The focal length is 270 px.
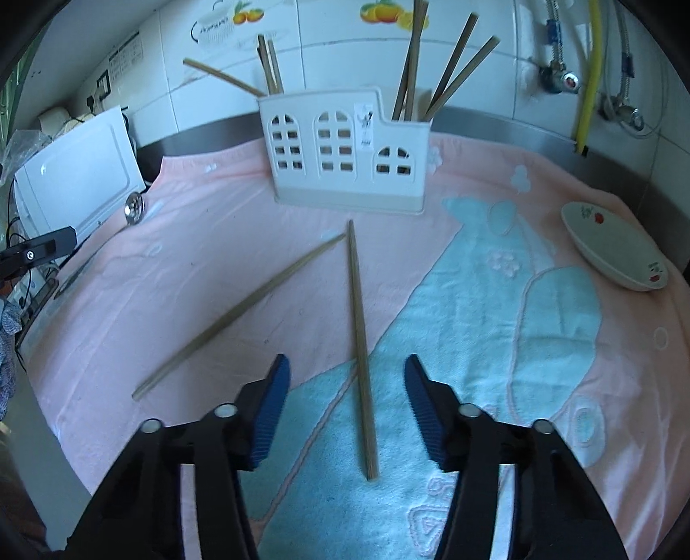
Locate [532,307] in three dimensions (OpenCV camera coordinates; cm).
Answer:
(15.5, 2.1, 18.0)

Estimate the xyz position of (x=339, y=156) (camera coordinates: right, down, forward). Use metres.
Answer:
(-0.005, -0.132, 0.265)

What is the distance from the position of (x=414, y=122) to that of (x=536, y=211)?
218mm

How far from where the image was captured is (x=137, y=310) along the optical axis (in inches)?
8.11

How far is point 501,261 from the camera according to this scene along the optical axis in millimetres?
225

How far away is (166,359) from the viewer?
16.5cm

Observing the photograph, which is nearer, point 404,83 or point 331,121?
point 404,83

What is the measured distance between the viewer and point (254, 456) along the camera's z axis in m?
0.062

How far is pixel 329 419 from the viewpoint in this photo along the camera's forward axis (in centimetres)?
13.5

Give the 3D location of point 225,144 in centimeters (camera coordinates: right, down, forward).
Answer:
(-23.1, -26.5, 43.1)

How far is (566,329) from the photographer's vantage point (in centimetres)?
15.7

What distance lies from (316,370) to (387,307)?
69 mm

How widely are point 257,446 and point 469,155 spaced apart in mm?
405

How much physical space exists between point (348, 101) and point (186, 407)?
29.1 centimetres

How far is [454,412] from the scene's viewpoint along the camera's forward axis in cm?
7.3

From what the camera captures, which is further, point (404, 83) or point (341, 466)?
point (404, 83)

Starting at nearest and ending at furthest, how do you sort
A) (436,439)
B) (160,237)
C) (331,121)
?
1. (436,439)
2. (331,121)
3. (160,237)

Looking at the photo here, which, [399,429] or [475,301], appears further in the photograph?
[475,301]

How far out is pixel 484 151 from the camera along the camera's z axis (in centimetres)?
31.5

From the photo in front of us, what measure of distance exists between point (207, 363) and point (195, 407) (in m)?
0.034

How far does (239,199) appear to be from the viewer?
0.354 m

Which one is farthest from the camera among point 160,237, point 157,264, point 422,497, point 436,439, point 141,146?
point 141,146

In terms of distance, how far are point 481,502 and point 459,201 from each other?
340 mm
